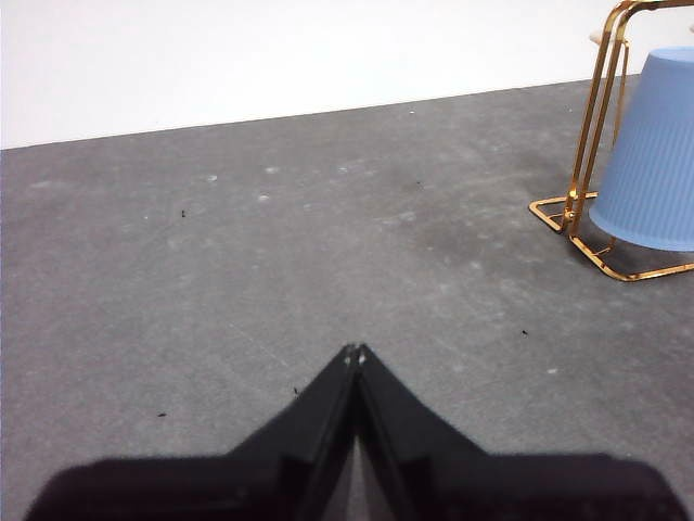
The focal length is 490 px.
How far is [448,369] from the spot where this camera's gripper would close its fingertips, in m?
0.17

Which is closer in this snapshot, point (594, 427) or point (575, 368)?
point (594, 427)

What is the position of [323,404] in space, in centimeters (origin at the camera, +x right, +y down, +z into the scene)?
(-0.6, 2.8, 9.6)

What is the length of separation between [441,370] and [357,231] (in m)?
0.17

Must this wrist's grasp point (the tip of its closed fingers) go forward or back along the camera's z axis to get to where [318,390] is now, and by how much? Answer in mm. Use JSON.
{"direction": "back", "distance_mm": 31}

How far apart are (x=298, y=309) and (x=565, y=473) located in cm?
28.8

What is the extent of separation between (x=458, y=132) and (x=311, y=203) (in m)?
0.24

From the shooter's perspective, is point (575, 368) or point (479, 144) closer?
point (575, 368)

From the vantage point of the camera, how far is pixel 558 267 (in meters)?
0.37

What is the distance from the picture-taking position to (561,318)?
1.044 feet

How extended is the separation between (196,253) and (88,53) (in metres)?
0.37

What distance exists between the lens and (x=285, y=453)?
7.9 centimetres

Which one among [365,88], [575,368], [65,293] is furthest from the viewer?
[365,88]

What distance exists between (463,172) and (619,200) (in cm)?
21.4

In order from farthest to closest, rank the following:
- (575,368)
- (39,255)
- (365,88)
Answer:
(365,88), (39,255), (575,368)

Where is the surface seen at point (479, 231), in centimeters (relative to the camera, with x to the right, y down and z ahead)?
(10.5, -2.5, 41.3)

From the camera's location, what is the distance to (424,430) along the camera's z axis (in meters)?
0.09

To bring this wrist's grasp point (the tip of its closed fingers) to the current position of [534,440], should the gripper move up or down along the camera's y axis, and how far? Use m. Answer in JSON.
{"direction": "down", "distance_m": 0.061}

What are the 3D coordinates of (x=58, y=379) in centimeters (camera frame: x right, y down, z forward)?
(-17.5, 6.9, 29.1)

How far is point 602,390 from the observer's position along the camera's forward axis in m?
0.27

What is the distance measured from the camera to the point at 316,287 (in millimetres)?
357

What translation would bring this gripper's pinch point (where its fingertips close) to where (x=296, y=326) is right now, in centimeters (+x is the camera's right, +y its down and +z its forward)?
(-3.8, 1.6, 19.0)

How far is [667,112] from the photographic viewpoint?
10.95 inches

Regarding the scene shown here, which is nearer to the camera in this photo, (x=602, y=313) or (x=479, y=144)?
(x=602, y=313)

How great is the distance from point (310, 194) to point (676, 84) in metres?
0.31

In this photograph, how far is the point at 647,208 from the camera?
0.30m

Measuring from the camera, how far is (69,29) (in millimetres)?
582
